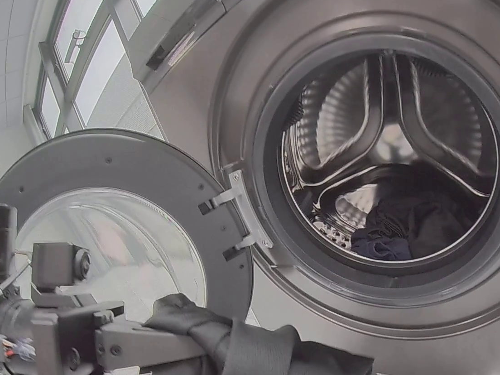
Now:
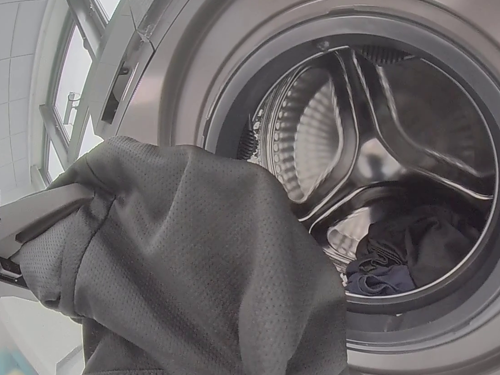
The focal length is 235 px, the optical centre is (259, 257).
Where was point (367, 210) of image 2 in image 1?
[375, 186]
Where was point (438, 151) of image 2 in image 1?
[449, 145]
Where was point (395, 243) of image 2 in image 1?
[399, 219]
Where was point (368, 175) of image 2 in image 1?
[386, 157]
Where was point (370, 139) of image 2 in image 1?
[392, 123]
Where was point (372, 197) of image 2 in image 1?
[383, 175]
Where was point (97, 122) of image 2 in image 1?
[139, 68]
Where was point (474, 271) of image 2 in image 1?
[462, 251]
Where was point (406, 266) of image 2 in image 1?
[406, 239]
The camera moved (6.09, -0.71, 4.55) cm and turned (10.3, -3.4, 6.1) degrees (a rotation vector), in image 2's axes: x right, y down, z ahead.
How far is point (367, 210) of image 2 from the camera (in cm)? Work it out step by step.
Match in image 1: (375, 186)
Lens distortion: too large to triangulate
Depth by eye ≈ 44.8 cm
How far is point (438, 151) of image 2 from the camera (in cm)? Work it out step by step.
Match in image 1: (449, 145)
Lens distortion: too large to triangulate
Depth by eye ≈ 32.2 cm
